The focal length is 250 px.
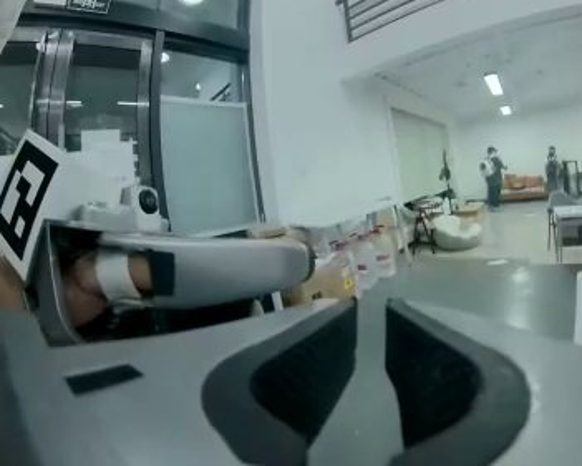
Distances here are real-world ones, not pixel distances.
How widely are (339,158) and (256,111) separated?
1.16 m

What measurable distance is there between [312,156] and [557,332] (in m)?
2.68

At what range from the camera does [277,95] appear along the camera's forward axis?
2351 millimetres

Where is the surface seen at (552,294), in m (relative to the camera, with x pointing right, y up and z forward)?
(1.853, -0.603, 1.211)

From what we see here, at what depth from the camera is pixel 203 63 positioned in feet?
7.35

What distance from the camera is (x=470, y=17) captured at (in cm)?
137.1

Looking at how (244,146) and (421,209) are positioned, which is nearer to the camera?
(244,146)

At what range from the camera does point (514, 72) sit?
7.755 ft

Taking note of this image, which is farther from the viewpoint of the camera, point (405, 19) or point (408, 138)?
point (408, 138)

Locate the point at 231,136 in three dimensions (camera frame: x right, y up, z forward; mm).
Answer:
(-636, 929, 2460)

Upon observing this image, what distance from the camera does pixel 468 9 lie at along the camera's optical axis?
53.03 inches

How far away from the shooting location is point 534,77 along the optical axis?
7.728ft

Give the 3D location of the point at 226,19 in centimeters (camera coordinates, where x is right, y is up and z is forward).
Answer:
(-88.8, 222.1, 219.4)

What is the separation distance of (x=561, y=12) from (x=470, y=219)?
3706 mm

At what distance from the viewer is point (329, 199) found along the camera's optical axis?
290.0 cm

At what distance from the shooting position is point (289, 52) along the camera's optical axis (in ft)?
7.71

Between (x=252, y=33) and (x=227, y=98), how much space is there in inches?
30.32

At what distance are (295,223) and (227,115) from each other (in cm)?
127.5

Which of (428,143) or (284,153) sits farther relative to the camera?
(428,143)

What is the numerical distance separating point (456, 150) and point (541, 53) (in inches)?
167.78

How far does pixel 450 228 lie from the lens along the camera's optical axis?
3.54 m
